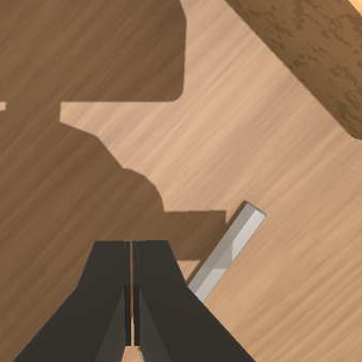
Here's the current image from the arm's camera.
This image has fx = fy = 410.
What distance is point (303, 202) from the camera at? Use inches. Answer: about 5.8 inches
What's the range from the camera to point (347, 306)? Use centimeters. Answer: about 16.0 centimeters
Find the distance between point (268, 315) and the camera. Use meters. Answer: about 0.156 meters
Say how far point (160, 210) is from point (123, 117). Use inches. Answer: about 1.3 inches
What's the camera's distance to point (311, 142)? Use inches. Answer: about 5.6 inches
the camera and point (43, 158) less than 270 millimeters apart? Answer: yes
